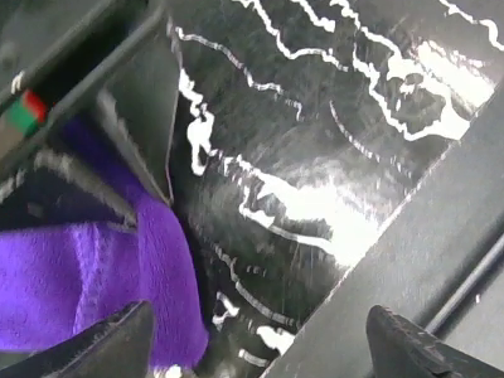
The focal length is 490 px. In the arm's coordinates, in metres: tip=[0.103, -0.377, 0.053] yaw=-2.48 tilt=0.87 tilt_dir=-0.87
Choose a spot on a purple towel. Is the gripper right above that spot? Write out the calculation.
Purple towel: at (22, 291)
Spot straight below the gripper: (266, 307)
Gap right in the picture ≈ -0.095 m
Gap up in the picture ≈ 0.005 m
Picture right, in the arm's axes = (cos(yaw), sin(yaw)) = (cos(-2.48), sin(-2.48)) = (-0.789, -0.614)
Picture up, in the arm's axes = (-sin(yaw), cos(yaw)) = (0.614, -0.789)
Move = gap right × picture right + gap up × picture up = -0.095 × (-0.789, -0.614) + 0.005 × (0.614, -0.789) = (0.078, 0.054) m
New position = tip + move = (0.103, -0.377) + (0.078, 0.054) = (0.181, -0.323) m
Length of the move = √(0.078² + 0.054²) = 0.095 m
Lined up (within 0.02 m)? 0.095 ≥ 0.02, so no
